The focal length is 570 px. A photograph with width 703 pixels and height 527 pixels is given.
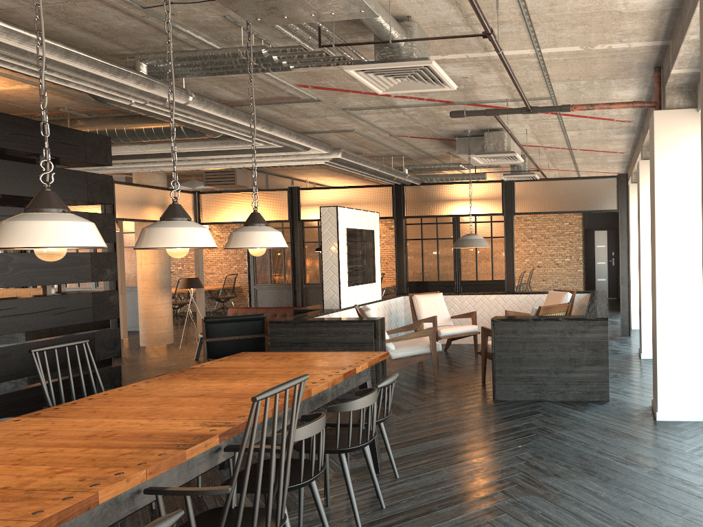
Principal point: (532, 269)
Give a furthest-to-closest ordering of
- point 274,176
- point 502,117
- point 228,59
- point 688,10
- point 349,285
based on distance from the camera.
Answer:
point 274,176
point 349,285
point 502,117
point 228,59
point 688,10

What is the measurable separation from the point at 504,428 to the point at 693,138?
2.92 metres

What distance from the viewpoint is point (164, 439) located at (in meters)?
2.27

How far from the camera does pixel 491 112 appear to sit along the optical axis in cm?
518

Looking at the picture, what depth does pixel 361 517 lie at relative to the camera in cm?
326

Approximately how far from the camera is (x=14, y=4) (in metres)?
3.53

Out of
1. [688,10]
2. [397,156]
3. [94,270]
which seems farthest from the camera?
[397,156]

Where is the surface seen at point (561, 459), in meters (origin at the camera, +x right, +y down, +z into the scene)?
(0.21, 1.36, 4.09)

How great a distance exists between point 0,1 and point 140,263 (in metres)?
7.39

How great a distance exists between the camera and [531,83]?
5464mm

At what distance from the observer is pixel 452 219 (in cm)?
1109

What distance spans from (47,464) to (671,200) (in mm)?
4266

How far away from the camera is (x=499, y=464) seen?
4018 mm

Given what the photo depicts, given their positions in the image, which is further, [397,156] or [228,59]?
[397,156]

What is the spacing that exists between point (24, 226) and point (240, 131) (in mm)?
3875

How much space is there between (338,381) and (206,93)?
3801 mm

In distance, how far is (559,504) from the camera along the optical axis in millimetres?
3378

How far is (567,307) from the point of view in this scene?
6434 mm

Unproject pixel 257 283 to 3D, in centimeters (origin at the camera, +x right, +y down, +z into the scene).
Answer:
(-562, 30, 1166)

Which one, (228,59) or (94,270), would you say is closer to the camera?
(228,59)

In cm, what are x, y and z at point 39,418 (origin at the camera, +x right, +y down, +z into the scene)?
(-226, 68, 262)

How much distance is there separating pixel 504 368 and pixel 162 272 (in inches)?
297

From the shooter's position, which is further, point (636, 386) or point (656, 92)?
point (636, 386)
